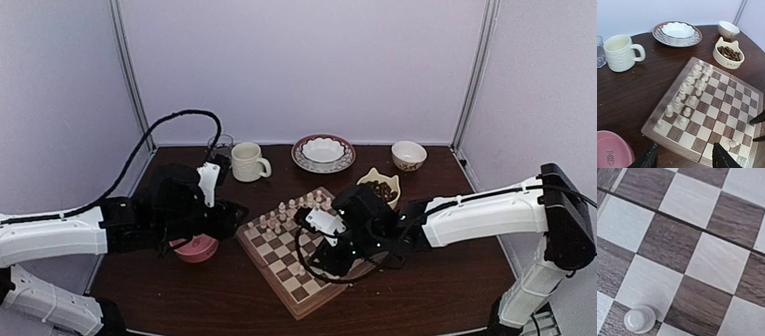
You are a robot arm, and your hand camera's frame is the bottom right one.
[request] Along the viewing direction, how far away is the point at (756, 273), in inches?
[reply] 6.5 inches
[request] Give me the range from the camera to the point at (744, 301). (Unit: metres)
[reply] 0.161 metres
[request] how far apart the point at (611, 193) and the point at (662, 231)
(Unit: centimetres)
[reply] 4.2 centimetres
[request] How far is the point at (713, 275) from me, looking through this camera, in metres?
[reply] 0.165 metres
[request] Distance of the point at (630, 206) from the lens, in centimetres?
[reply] 17.4 centimetres
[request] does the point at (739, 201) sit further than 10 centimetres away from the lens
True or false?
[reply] True
